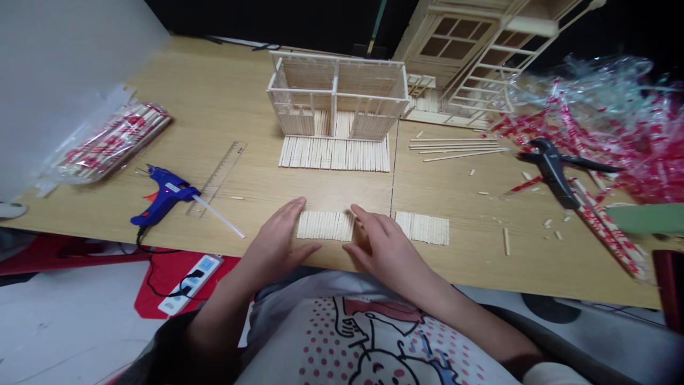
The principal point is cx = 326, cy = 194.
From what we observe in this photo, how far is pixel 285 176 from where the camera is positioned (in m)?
0.319

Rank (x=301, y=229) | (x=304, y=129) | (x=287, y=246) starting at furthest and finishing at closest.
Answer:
(x=304, y=129)
(x=301, y=229)
(x=287, y=246)

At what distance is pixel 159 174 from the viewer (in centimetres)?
28.5

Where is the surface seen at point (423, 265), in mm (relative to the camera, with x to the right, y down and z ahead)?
(118, 115, 206)

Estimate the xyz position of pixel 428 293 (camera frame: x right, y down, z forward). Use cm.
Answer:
(11.6, 14.9, 19.2)

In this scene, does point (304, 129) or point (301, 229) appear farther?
point (304, 129)

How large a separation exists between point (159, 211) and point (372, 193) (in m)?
0.366

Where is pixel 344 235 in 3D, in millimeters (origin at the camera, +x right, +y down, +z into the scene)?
(30, 90, 284)

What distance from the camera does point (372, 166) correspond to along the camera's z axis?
12.94 inches

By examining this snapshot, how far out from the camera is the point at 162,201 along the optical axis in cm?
27.5

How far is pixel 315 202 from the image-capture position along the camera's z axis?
0.305m

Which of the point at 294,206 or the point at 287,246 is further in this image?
the point at 294,206

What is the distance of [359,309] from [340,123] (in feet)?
1.353

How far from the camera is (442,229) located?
29.4 cm

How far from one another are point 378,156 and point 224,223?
326 millimetres

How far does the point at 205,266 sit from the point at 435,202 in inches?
24.51

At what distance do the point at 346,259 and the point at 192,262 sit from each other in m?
0.529

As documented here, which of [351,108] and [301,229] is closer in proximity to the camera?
[301,229]

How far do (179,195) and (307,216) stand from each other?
0.217 m

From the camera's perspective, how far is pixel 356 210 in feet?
0.822

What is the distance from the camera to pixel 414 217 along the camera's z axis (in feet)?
0.985

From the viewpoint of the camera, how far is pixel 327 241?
28.2cm

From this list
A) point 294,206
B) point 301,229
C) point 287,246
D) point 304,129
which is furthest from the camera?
point 304,129
